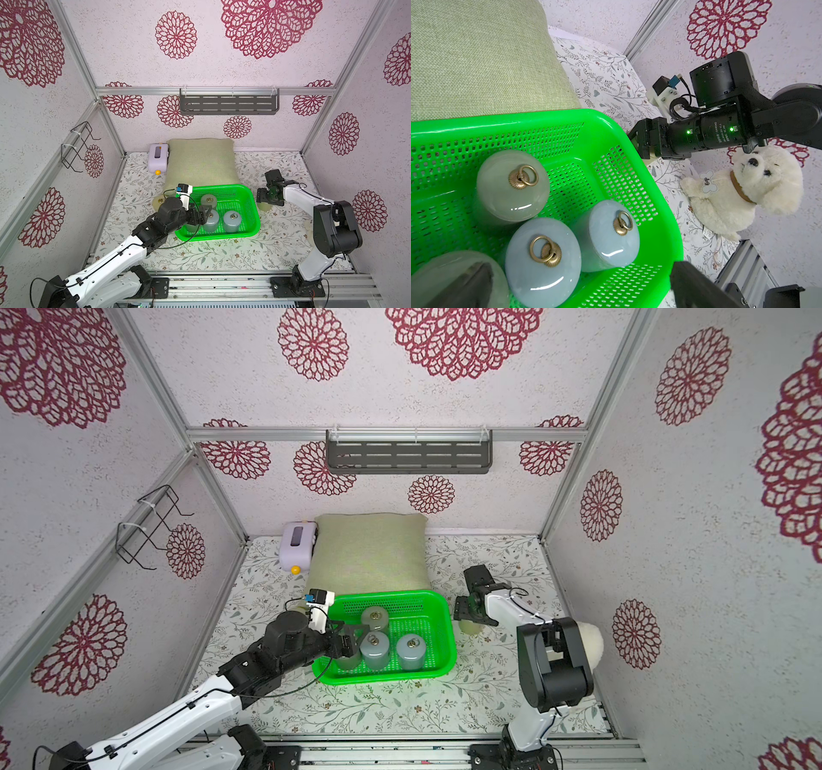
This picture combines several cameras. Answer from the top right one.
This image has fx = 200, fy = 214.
Prompt: Tell me the end-effector-frame translation to the pale green canister at pixel (417,279).
Response: The pale green canister at pixel (417,279) is 12.3 centimetres left, 5.1 centimetres down and 3.0 centimetres forward.

Prompt: In the camera on the hand, the green basket at pixel (500,119) is how much up or down from the gripper center line?
Response: The green basket at pixel (500,119) is 2.0 centimetres up.

Prompt: Figure out whether the blue-grey canister at pixel (543,282) lies left or right of the hand.
Response: Left, I think.

Prompt: What forward advance puts the fingertips level with the blue-grey canister at pixel (543,282)?
Response: 5.1 centimetres ahead.

Prompt: Right or left: which way to slide the gripper toward the green basket at pixel (500,119)?
Response: Pretty sure it's left.

Prompt: wrist cam: the blue-grey canister at pixel (543,282) above or below the jaws' center line, how far
Response: That's 8.6 centimetres down, gripper frame.

Prompt: After a 8 centimetres push forward along its pointing axis, is the end effector still shy of the green basket at pixel (500,119)? Write 1 for yes and 0 for no.
Response: 1

